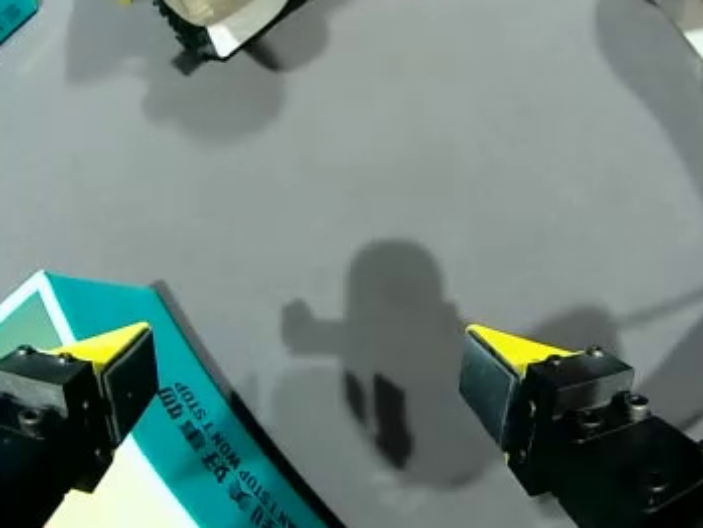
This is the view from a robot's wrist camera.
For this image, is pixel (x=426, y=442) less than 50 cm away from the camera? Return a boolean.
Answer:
true
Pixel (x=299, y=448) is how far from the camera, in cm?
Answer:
Close to 31.2 cm.
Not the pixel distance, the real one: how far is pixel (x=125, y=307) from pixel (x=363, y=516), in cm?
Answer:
They're about 24.3 cm apart.
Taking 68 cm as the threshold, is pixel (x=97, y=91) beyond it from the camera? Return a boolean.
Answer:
false
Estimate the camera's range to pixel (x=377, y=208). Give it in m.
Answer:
About 0.328 m from the camera.
